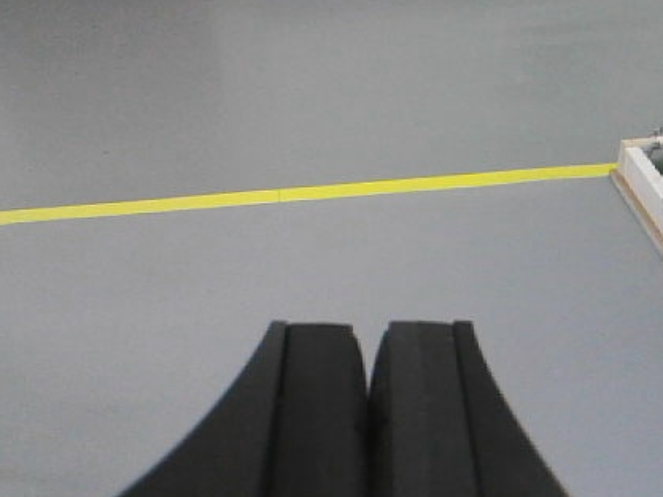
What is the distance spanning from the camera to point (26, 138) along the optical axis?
6.975 ft

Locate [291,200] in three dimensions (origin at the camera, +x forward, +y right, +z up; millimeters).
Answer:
(1775, -90, 107)

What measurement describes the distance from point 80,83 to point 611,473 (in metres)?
1.889

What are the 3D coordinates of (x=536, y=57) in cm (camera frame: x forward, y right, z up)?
(228.4, 61.0, 56.7)

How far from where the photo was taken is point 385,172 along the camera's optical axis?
6.058 feet

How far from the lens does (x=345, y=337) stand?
0.449ft

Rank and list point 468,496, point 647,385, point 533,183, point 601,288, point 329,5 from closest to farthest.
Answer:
point 468,496, point 647,385, point 601,288, point 533,183, point 329,5

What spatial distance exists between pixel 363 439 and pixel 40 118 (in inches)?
90.33

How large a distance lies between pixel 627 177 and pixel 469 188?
341 millimetres

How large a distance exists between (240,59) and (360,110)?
0.540 meters

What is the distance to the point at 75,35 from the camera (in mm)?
2712

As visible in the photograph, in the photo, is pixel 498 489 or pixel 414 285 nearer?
pixel 498 489

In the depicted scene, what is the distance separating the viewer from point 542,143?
188.8 cm

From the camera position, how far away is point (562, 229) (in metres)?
1.607

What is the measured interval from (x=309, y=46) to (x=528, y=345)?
4.759 feet

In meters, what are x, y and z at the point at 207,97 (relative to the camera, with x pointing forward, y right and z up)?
(2.239, -0.354, 0.431)

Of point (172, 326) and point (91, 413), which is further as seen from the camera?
point (172, 326)

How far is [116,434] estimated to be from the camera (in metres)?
1.289

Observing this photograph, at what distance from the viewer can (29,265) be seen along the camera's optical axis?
1670 millimetres

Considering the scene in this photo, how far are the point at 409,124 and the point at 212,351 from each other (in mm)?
883

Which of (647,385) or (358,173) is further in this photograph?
(358,173)

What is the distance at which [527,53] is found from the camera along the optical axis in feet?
7.578

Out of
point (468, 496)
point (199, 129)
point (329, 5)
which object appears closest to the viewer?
point (468, 496)
